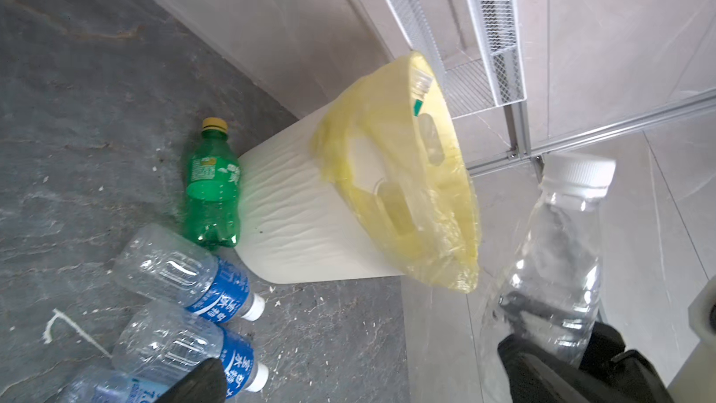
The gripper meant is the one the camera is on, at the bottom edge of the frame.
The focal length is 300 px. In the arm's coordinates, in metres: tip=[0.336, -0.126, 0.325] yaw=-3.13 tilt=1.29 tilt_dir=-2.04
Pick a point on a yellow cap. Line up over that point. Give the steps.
Yellow cap: pixel (214, 124)
Going straight down, the gripper lands at: (24, 395)
Gap right in the image ~ 0.042 m
Gap up in the image ~ 0.286 m
Image right, in the arm's axes = (cos(yaw), sin(yaw)) = (cos(-3.13), sin(-3.13)) = (-1.000, -0.012)
Image up, in the arm's axes = (-sin(yaw), cos(yaw)) = (0.012, -1.000)
Move = gap right * image right + gap up * image up = 0.042 * (-1.000, -0.012) + 0.286 * (0.012, -1.000) = (-0.039, -0.287) m
Target = tip + move = (0.336, -0.126) + (-0.039, -0.287) = (0.297, -0.413) m
Distance to move = sqrt((-0.039)**2 + (-0.287)**2) = 0.290 m
Lined up before moving (within 0.02 m)? 0.290 >= 0.02, so no
